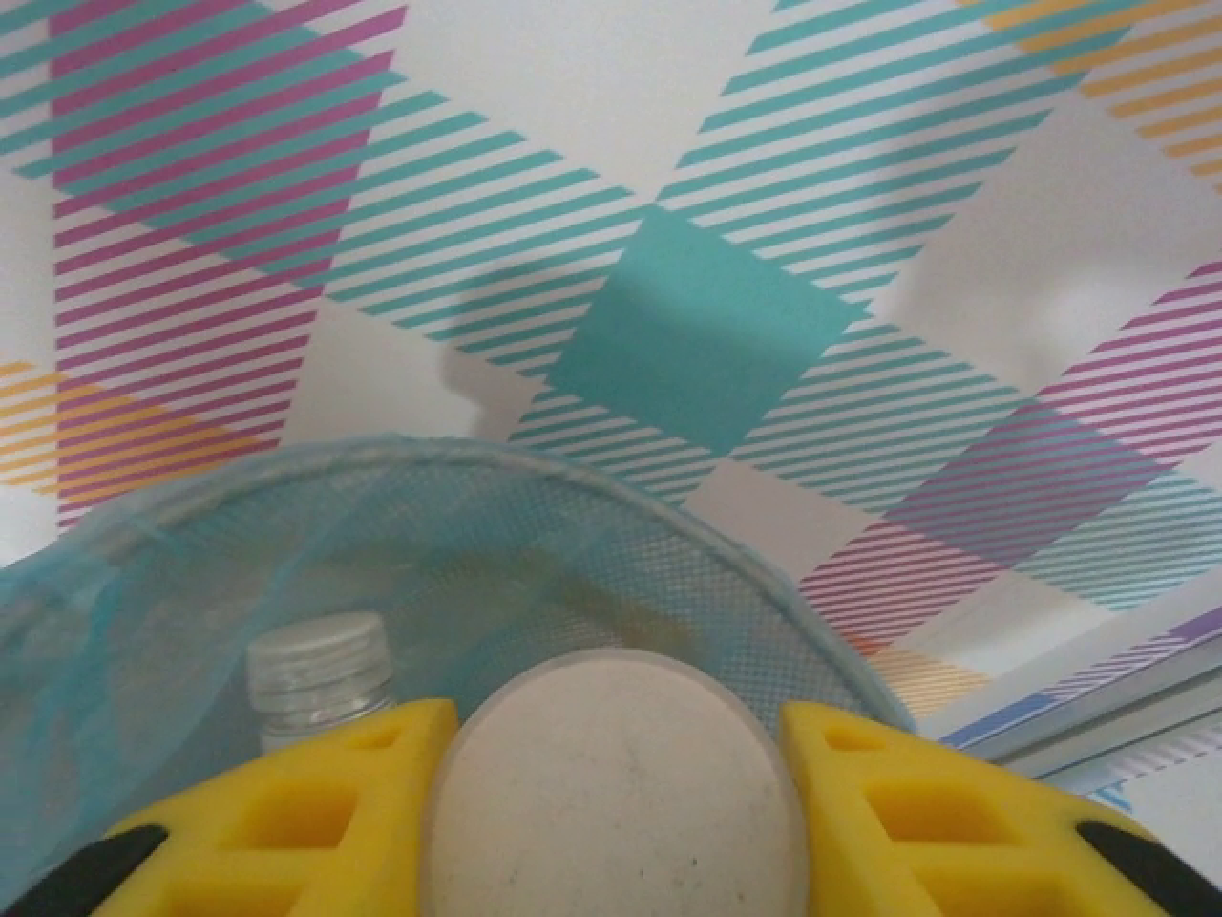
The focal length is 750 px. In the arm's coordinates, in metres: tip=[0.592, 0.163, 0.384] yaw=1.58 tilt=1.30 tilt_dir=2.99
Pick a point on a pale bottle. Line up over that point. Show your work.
Pale bottle: at (611, 767)
Where the gripper would land: (614, 744)
Offset right in the image ≈ -0.007 m
Offset up in the image ≈ -0.009 m
Image right, in the arm's axes = (cos(yaw), sin(yaw)) = (cos(1.58), sin(1.58)) = (-0.009, 1.000)
Image up, in the arm's axes = (-sin(yaw), cos(yaw)) = (-1.000, -0.009)
Move = offset right × image right + offset up × image up = -0.007 × (-0.009, 1.000) + (-0.009) × (-1.000, -0.009) = (0.009, -0.007) m
New position = tip + move = (0.592, 0.163) + (0.009, -0.007) = (0.601, 0.156) m
Length of the move = √(0.009² + (-0.007)²) = 0.011 m
Already lined up (within 0.02 m)? 0.011 < 0.02, so yes
